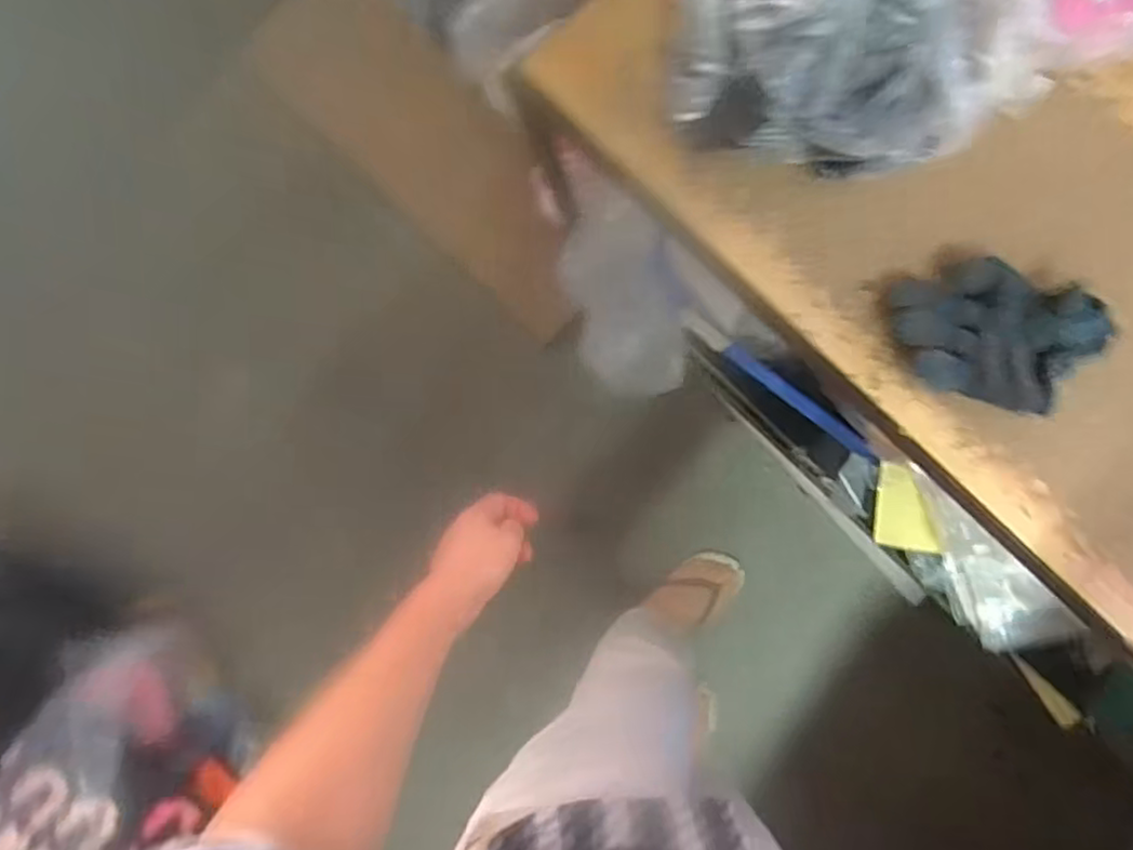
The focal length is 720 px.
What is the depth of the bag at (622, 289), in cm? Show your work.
Edge pixels: (603, 211), (648, 398)
Actual size ≈ 23.6 cm
Size in the image = √((648 - 603)² + (398 - 211)²) = 192 px
Depth = focal length · actual size / size in the image = 720 · 23.6 / 192 = 88.5 cm
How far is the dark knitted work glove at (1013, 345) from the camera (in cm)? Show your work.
Edge pixels: (888, 284), (1102, 354)
Actual size ≈ 16.1 cm
Size in the image = √((1102 - 888)² + (354 - 284)²) = 225 px
Depth = focal length · actual size / size in the image = 720 · 16.1 / 225 = 51.5 cm
